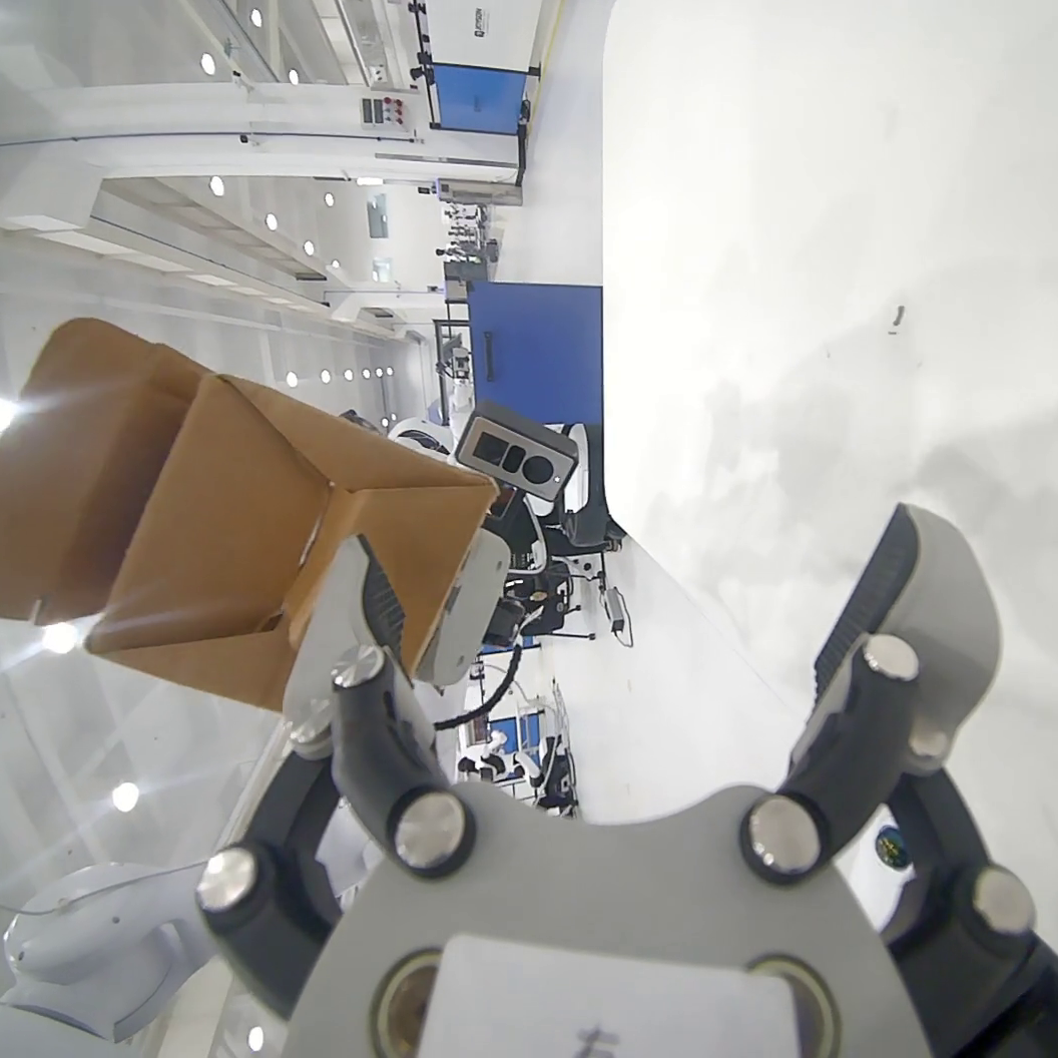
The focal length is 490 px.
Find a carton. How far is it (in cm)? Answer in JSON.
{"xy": [174, 501], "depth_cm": 11.9}
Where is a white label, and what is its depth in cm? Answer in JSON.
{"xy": [513, 1001], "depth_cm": 4.3}
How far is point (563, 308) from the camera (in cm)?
139.8
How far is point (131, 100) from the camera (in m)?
3.637
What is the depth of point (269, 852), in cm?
6.4
